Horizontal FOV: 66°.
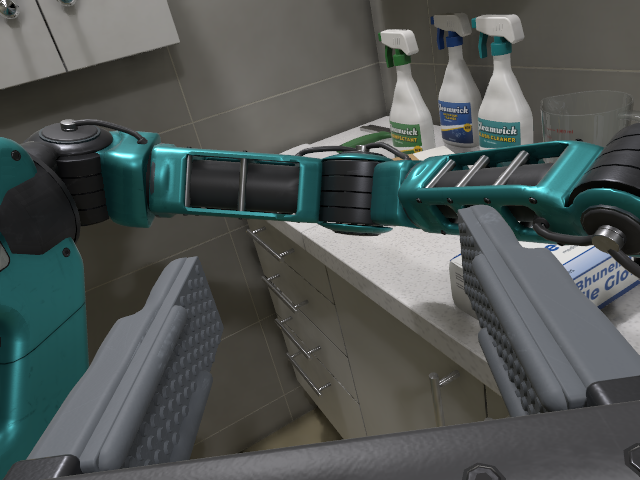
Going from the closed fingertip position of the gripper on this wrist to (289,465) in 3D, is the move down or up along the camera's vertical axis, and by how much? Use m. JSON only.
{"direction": "down", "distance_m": 0.019}

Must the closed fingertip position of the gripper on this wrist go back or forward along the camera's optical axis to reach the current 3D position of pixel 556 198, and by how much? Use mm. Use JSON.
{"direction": "forward", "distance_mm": 149}

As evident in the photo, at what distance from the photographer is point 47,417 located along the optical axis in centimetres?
42.8

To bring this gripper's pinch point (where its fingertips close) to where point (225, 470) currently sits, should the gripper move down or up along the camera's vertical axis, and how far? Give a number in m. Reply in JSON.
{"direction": "down", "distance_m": 0.020}

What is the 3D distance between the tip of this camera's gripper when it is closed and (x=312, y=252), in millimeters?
713

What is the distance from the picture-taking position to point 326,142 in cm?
132.9

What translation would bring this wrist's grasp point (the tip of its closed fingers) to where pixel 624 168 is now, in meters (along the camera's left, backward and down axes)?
(-0.157, -0.108, -0.048)

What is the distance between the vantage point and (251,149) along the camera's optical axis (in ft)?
4.186

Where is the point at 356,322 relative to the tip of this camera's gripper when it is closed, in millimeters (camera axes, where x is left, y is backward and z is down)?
(-62, -746, 140)

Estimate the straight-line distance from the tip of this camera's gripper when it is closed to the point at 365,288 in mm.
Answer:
575

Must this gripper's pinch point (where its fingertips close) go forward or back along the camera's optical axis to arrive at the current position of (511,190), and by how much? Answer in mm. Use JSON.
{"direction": "forward", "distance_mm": 173}

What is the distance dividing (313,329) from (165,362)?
1082 millimetres

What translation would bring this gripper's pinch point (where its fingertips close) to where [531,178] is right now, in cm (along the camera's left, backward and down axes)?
(-13.8, -17.9, -5.1)

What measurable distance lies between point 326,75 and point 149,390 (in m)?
1.295

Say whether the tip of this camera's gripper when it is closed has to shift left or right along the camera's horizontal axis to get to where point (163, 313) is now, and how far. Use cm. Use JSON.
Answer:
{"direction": "left", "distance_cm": 4.3}

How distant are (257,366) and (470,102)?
3.173 feet

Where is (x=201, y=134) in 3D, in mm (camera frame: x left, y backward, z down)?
(288, -1203, -257)

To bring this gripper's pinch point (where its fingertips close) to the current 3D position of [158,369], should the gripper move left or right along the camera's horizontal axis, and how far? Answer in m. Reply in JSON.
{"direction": "left", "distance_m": 0.039}

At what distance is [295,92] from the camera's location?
128.3 cm

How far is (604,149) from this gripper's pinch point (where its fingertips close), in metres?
0.222
